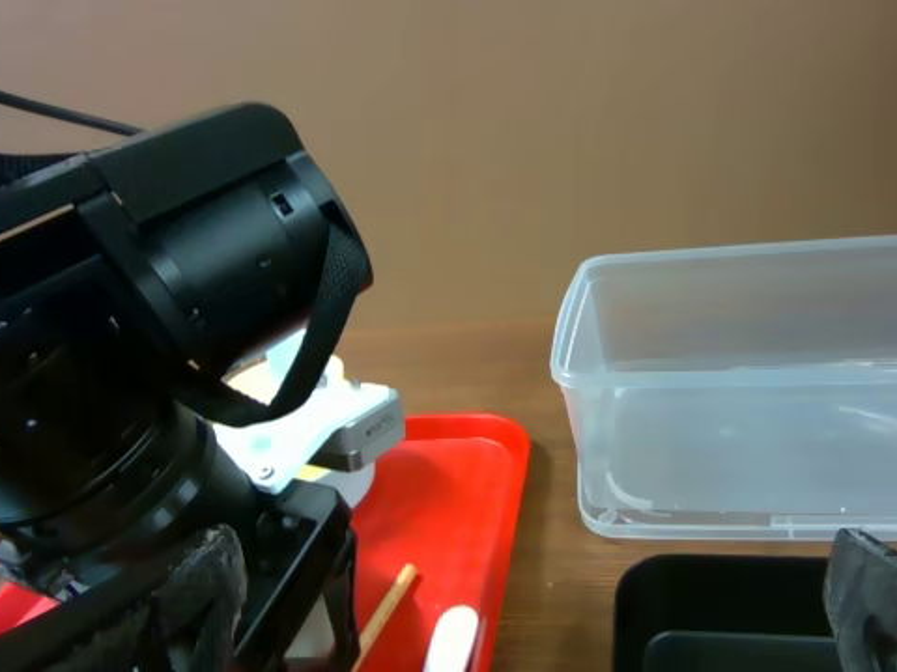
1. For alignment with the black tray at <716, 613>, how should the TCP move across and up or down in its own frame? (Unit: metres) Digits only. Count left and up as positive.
(-0.082, -0.157)
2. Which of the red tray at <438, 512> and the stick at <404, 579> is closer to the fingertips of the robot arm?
stick
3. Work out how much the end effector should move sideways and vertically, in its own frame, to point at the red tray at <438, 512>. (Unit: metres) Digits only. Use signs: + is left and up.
(0.061, -0.187)
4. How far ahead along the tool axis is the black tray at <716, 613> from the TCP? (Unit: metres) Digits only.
0.124
